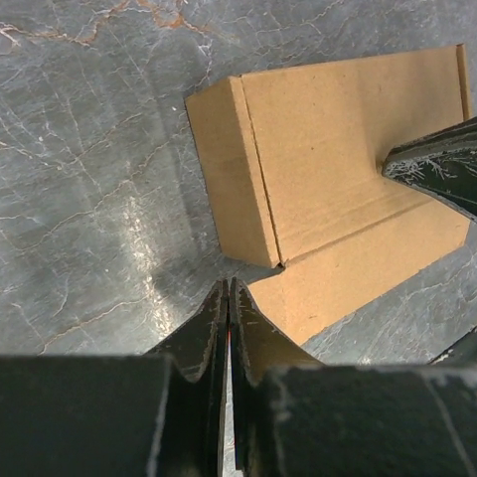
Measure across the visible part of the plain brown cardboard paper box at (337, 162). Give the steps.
Physical size ≈ 13.4 cm
Opposite edges: (323, 64), (358, 307)
Size in pixels = √((358 - 323)² + (307 - 64)²) = 246 px
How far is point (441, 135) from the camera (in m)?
0.196
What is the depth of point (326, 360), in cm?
28.5
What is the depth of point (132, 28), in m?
0.193
